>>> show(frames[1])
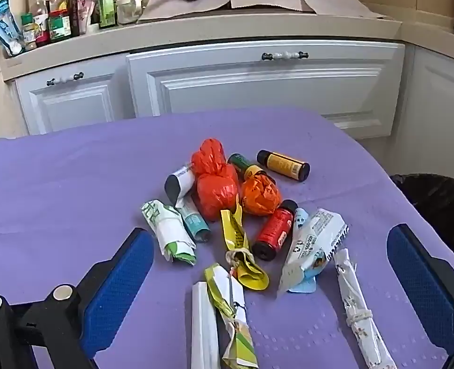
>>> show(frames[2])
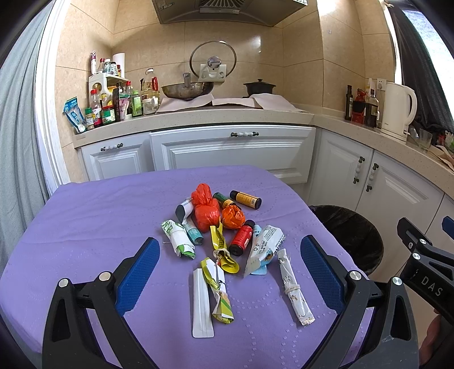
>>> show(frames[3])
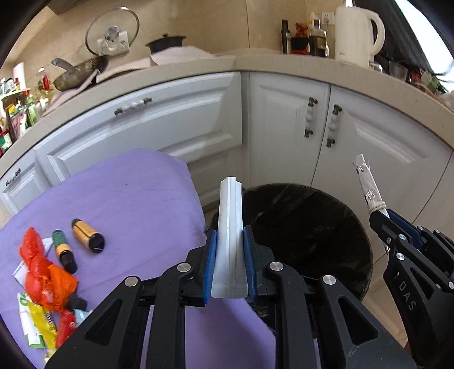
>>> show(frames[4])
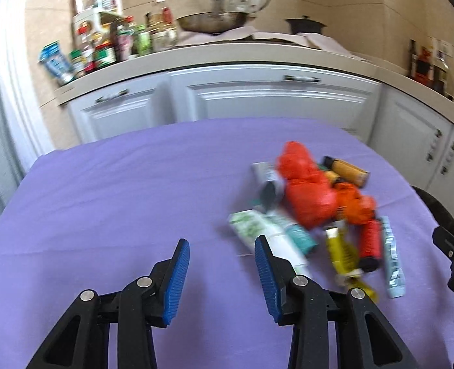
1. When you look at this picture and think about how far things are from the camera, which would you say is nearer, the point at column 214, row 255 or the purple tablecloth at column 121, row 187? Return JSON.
{"estimate": "point at column 214, row 255"}
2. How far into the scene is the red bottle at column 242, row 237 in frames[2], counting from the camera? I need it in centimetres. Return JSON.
{"estimate_cm": 25.7}
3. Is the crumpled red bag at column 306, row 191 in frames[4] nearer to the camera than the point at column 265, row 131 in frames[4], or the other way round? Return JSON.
{"estimate": "crumpled red bag at column 306, row 191 in frames[4]"}
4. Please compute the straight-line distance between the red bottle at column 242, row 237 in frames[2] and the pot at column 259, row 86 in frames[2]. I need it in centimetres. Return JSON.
{"estimate_cm": 94.4}
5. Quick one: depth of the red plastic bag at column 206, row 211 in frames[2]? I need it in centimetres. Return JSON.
{"estimate_cm": 28.7}
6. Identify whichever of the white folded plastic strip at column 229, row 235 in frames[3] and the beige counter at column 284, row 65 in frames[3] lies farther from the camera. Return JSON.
{"estimate": "beige counter"}
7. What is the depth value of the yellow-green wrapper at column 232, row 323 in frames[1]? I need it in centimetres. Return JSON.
{"estimate_cm": 19.1}
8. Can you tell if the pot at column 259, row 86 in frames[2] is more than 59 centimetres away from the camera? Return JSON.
{"estimate": true}
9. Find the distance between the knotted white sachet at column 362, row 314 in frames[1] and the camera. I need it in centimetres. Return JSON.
{"estimate_cm": 18.2}
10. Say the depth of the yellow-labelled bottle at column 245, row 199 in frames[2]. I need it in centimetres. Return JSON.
{"estimate_cm": 36.0}
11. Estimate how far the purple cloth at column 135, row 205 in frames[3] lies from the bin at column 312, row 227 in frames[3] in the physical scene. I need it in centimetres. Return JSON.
{"estimate_cm": 32.7}
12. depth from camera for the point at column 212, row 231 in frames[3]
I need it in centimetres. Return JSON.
{"estimate_cm": 11.2}
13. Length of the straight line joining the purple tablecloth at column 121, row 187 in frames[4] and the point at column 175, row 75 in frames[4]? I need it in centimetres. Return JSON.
{"estimate_cm": 38.5}
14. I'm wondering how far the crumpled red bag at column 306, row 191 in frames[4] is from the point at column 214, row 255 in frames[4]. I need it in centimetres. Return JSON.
{"estimate_cm": 10.4}
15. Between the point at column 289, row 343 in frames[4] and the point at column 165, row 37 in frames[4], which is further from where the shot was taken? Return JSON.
{"estimate": "point at column 165, row 37 in frames[4]"}
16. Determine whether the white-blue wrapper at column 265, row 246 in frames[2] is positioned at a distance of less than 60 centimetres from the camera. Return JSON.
{"estimate": true}
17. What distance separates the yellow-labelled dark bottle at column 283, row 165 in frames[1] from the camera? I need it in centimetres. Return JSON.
{"estimate_cm": 34.7}
